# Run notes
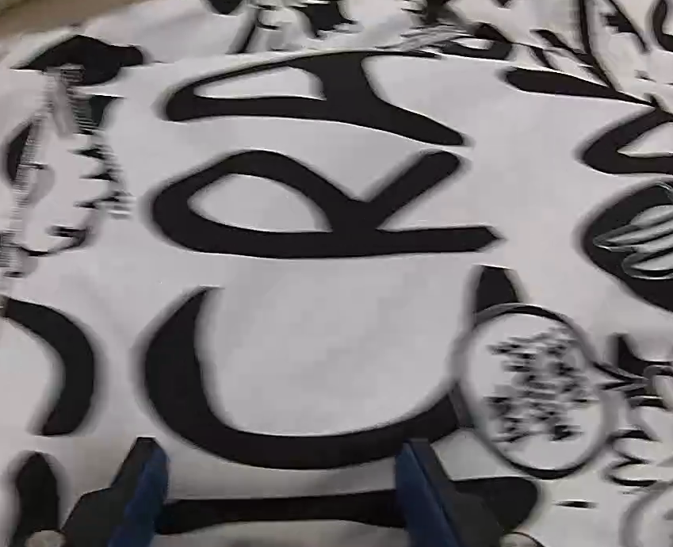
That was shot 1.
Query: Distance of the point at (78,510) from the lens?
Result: around 74 mm
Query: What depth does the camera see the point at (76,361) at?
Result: around 112 mm
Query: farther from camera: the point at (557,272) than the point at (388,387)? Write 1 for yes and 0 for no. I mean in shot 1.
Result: 1
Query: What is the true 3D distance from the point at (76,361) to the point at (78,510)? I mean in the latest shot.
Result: around 48 mm
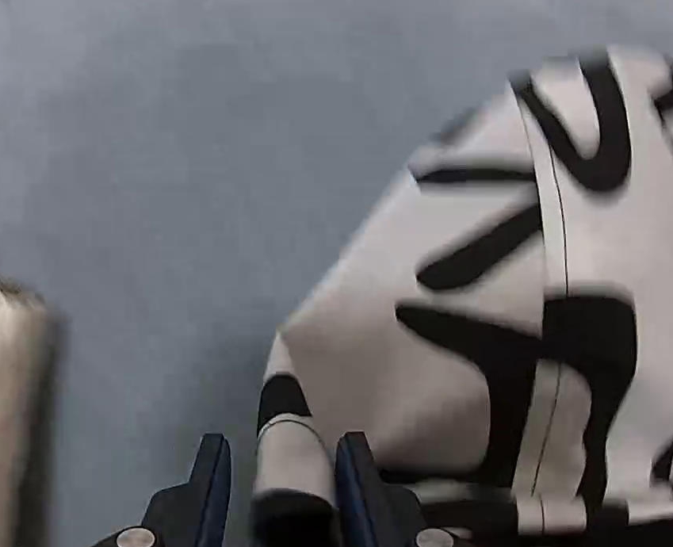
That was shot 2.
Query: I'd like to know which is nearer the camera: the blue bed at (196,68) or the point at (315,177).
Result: the point at (315,177)
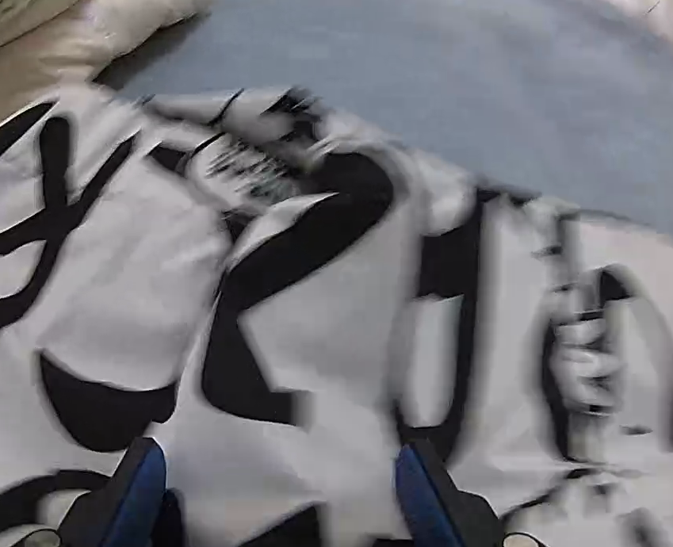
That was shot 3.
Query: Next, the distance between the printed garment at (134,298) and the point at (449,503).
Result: around 83 mm
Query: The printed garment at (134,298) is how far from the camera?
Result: around 109 mm
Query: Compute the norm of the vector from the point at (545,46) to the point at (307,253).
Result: around 320 mm
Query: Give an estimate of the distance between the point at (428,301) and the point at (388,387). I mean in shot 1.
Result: around 28 mm
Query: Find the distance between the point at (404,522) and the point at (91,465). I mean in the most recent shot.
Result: around 67 mm
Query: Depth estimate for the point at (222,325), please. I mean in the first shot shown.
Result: around 123 mm
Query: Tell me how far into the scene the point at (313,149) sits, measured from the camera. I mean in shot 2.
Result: around 172 mm
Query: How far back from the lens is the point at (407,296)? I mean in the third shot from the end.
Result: around 132 mm
